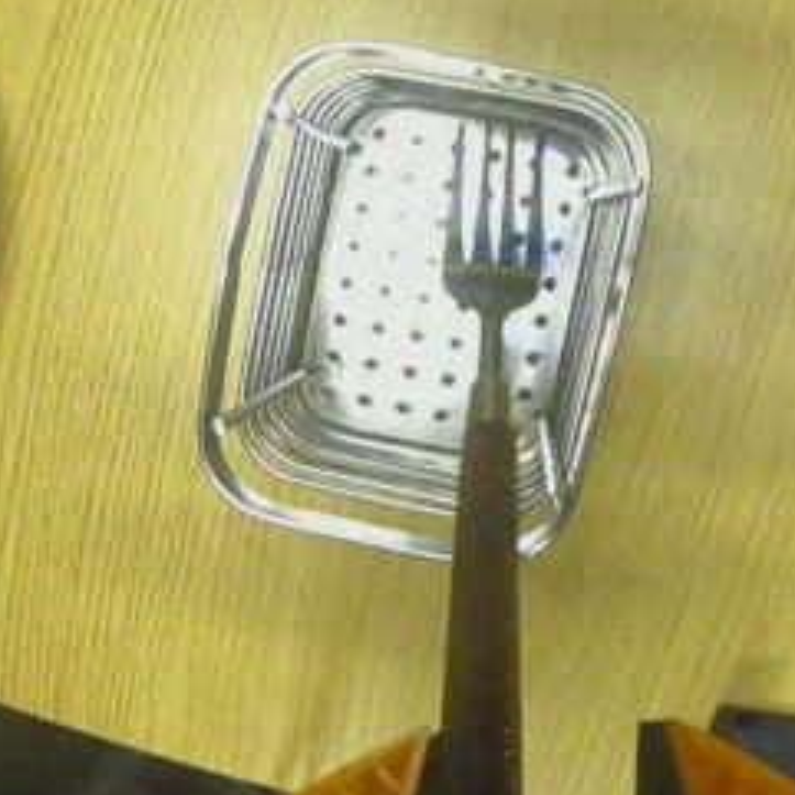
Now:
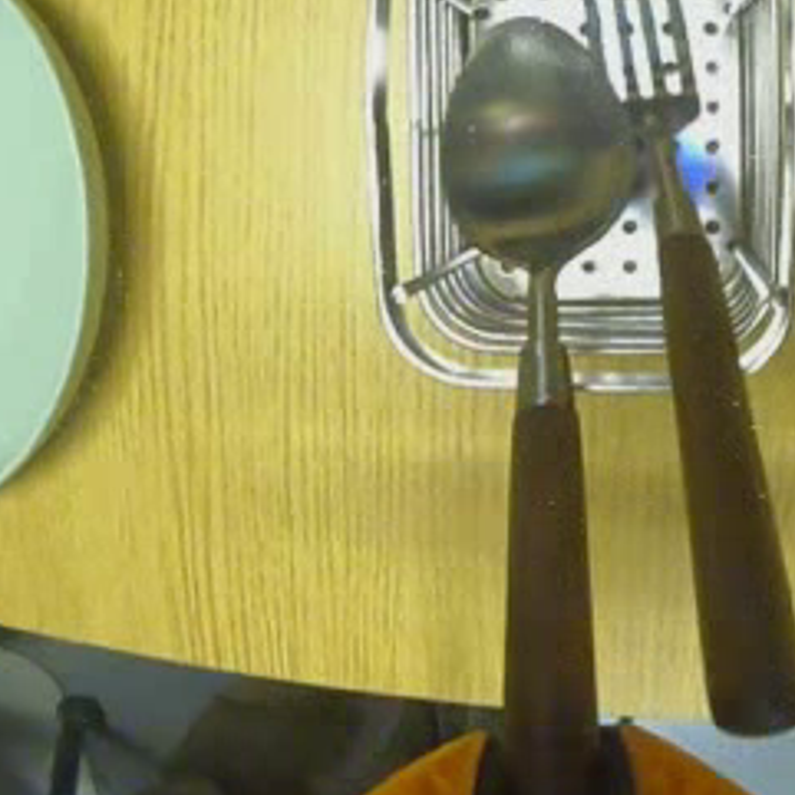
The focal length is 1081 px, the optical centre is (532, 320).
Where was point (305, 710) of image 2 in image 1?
[54, 740]
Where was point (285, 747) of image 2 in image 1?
[30, 764]
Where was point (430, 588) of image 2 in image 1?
[199, 667]
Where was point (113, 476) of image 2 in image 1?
out of view
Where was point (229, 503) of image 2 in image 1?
[13, 552]
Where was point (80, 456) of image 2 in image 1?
out of view
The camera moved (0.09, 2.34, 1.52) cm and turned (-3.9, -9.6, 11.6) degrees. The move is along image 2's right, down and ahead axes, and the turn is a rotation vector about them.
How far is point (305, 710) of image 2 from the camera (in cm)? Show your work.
Match in image 1: (54, 740)
Lens distortion: too large to triangulate
Depth ≈ 94.0 cm
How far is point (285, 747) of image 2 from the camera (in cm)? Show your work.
Match in image 1: (30, 764)
Lens distortion: too large to triangulate
Depth ≈ 85.9 cm
